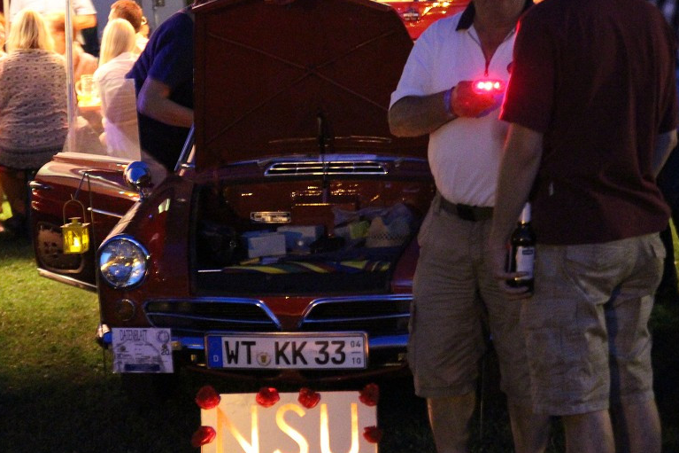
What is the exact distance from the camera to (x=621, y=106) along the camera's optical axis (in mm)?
3087

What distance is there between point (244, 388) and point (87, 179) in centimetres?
139

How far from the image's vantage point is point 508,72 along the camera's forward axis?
11.8 ft

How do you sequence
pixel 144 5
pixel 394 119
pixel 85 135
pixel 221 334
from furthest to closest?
pixel 144 5, pixel 85 135, pixel 221 334, pixel 394 119

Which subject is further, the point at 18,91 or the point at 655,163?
the point at 18,91

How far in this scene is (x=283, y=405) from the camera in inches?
168

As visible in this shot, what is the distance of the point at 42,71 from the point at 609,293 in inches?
283

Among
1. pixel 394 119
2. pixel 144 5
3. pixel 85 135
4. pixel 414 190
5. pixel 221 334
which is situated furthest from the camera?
pixel 144 5

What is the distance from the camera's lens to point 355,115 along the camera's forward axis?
5.65 meters

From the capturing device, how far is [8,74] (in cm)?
956

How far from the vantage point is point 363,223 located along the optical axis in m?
5.38

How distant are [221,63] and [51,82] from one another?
4.54m

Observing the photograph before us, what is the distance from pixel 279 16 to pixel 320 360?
159 centimetres

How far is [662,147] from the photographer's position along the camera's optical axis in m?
3.39

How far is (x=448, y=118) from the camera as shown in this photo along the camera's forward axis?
11.4 ft

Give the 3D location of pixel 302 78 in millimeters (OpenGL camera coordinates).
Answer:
(-168, 666, -5538)

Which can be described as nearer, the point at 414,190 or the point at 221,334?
the point at 221,334

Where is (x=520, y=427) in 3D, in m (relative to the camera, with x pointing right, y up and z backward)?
(0.57, -0.63, -3.88)

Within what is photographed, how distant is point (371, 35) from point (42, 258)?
228 cm

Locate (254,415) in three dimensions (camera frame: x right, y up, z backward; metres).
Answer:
(-0.30, -0.66, -4.31)

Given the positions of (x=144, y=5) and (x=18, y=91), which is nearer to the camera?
(x=18, y=91)

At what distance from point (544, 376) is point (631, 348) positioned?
0.28 m

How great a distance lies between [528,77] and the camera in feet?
9.94
